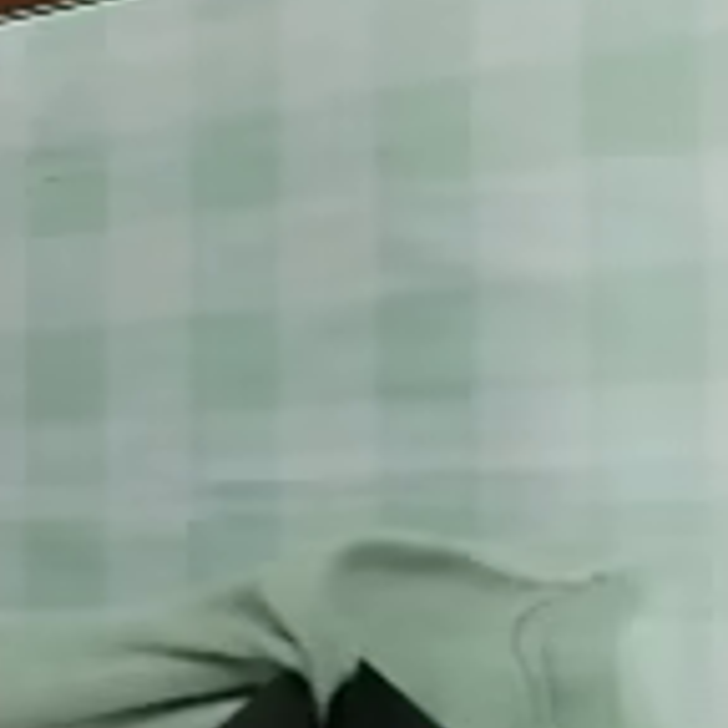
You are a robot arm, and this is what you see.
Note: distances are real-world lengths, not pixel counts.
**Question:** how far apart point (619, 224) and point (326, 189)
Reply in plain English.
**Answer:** I get 4.6 in.

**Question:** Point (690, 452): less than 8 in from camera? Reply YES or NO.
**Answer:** NO

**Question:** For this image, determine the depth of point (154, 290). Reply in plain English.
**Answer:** 19.0 in from the camera.

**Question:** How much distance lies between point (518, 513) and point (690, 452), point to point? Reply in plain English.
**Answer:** ~2.5 in

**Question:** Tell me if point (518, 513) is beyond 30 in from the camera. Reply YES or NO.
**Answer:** NO

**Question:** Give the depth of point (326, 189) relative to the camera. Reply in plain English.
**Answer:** Its depth is about 18.4 in.

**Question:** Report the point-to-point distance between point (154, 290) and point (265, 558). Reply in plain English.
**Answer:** Close to 4.8 in.

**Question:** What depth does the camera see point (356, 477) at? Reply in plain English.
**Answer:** Estimated at 17.4 in.

